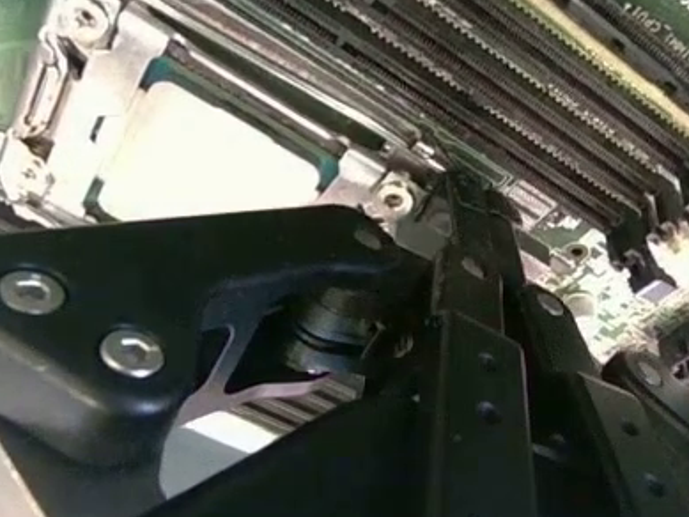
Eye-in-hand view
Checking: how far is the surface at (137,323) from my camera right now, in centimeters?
about 7.7 cm
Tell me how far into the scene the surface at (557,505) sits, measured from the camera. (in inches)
about 3.2 in
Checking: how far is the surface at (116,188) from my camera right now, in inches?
about 6.4 in
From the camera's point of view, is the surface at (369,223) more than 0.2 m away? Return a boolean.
false
